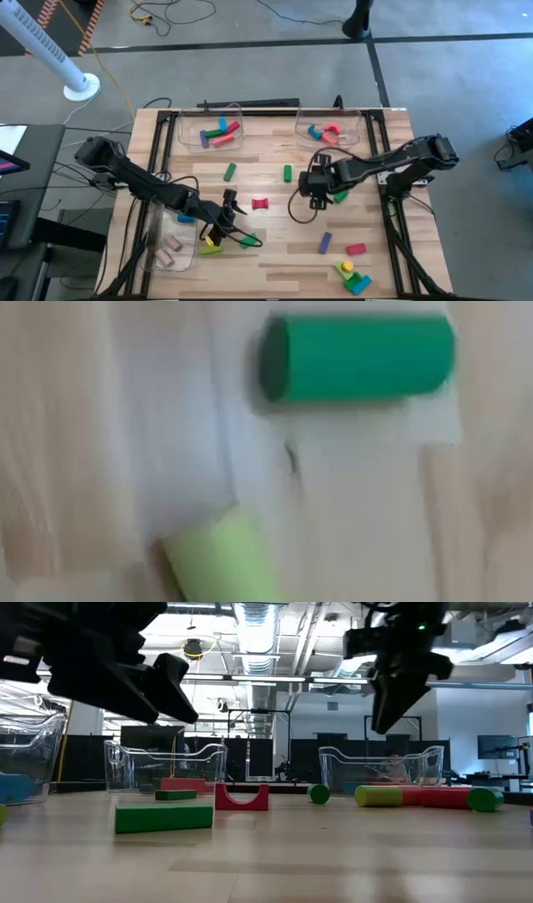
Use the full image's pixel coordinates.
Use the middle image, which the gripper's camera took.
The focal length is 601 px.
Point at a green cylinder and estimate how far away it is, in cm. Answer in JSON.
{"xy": [360, 357], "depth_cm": 19.3}
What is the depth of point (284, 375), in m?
0.191
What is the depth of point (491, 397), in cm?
24.1
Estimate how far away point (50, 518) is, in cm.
19.4
